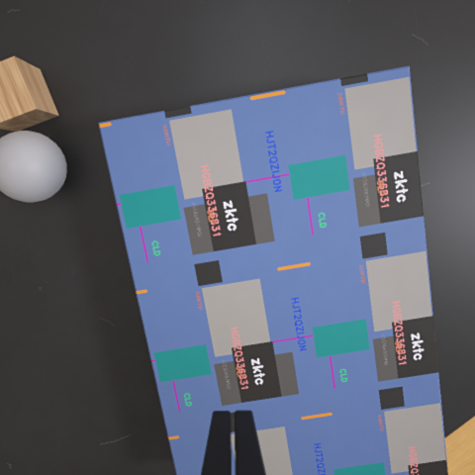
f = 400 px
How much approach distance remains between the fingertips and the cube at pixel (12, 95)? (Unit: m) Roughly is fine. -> 0.13
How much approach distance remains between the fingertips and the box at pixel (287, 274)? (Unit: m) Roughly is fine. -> 0.10
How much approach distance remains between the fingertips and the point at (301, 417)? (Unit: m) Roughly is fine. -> 0.10
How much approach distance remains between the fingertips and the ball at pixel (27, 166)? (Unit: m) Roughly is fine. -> 0.12
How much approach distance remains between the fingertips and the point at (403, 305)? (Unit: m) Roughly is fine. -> 0.10
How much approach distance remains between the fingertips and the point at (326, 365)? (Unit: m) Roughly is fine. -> 0.10
